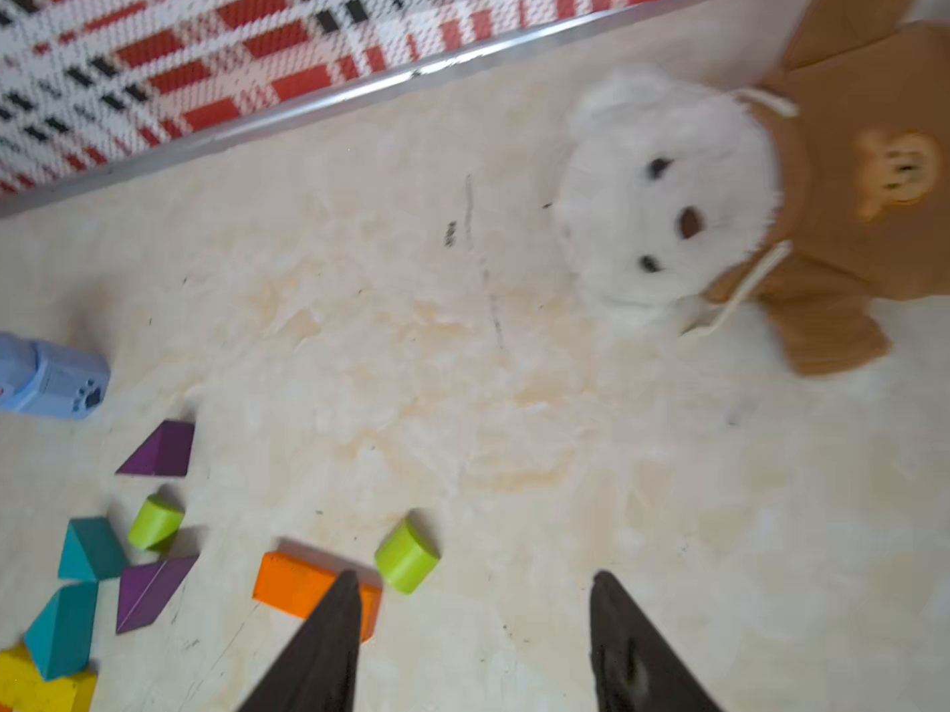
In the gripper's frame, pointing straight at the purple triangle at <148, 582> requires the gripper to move down.
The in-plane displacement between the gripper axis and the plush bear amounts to 17.8 cm to the right and 5.6 cm up.
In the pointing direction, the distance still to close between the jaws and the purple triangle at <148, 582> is 15.5 cm.
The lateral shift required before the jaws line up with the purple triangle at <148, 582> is 23.0 cm to the left.
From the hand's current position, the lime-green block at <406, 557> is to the left.
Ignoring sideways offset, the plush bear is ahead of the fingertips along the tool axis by 16.7 cm.
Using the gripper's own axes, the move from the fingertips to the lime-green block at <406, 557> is 3.8 cm to the left, 15.2 cm down and 13.9 cm forward.
